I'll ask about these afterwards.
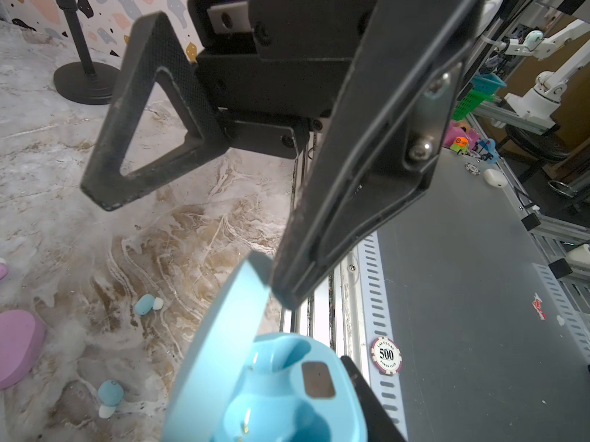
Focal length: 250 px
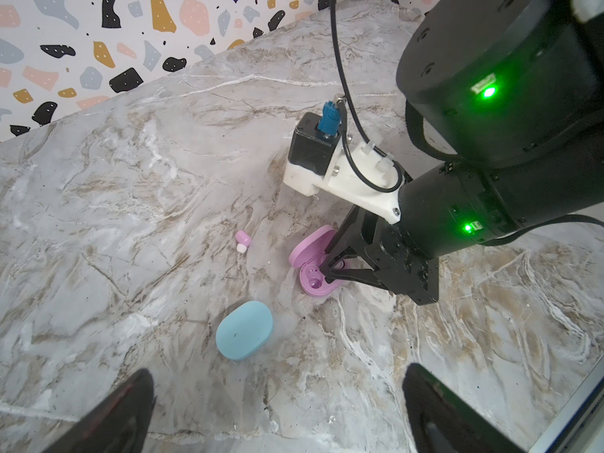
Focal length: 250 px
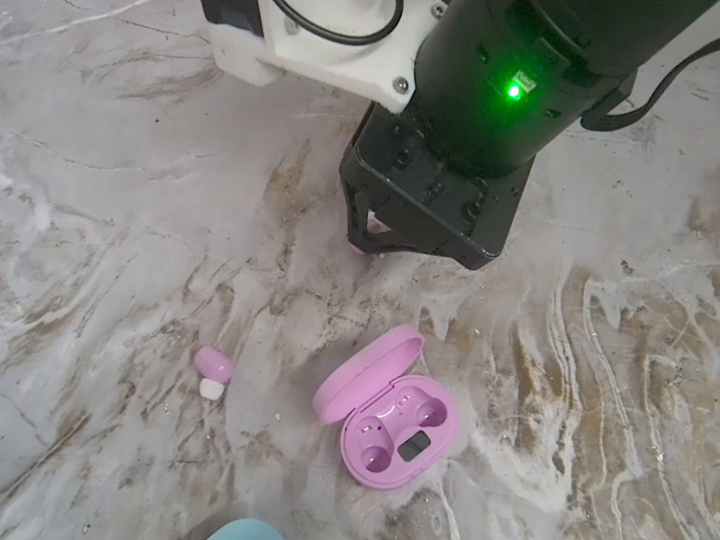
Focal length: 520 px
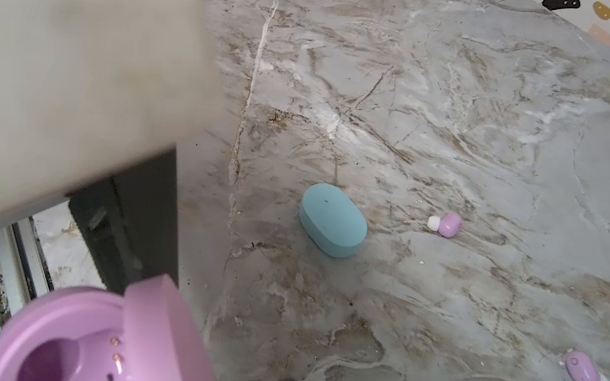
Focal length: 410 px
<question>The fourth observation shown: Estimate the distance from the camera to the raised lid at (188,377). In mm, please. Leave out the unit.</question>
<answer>69</answer>
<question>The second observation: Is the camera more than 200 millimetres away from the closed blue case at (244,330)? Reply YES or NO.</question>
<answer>YES</answer>
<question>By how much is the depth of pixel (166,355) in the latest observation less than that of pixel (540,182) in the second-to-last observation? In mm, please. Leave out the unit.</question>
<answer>272</answer>
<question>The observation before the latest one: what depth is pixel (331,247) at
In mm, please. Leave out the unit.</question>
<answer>313</answer>
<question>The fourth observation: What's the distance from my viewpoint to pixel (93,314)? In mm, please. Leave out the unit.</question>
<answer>85</answer>
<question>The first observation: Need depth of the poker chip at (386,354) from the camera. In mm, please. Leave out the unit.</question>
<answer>308</answer>
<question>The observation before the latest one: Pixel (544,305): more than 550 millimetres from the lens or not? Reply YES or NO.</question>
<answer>NO</answer>
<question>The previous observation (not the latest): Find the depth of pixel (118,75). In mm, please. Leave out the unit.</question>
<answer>397</answer>
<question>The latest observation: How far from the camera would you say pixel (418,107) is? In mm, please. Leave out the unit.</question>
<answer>472</answer>
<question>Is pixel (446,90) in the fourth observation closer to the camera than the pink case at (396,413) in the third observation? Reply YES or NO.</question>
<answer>NO</answer>
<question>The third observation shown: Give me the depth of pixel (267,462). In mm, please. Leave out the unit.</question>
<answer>244</answer>
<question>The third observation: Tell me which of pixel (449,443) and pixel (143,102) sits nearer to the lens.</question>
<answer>pixel (449,443)</answer>
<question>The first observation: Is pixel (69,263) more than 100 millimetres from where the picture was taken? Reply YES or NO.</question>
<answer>YES</answer>
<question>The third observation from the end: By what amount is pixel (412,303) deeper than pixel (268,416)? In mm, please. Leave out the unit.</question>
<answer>60</answer>
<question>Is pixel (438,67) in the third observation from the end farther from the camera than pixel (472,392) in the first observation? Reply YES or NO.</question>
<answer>NO</answer>
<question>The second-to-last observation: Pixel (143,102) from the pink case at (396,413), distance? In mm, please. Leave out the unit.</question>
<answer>284</answer>
